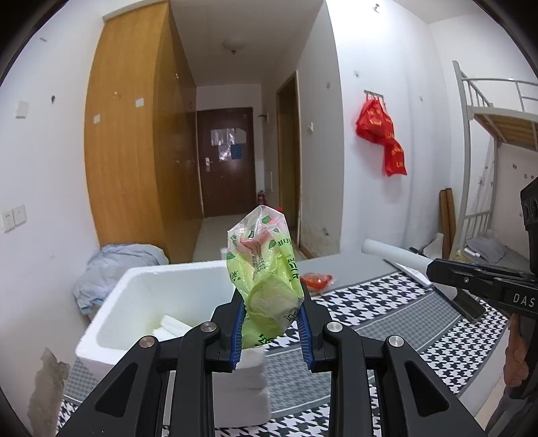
Question: Cropping away the half of the image without the part of the white foam box located at (135, 296), which half would be kept, right or left?
Answer: left

Question: To tow the white foam box located at (135, 296) toward the nearer side edge of the picture, do you pull it left?
Answer: yes

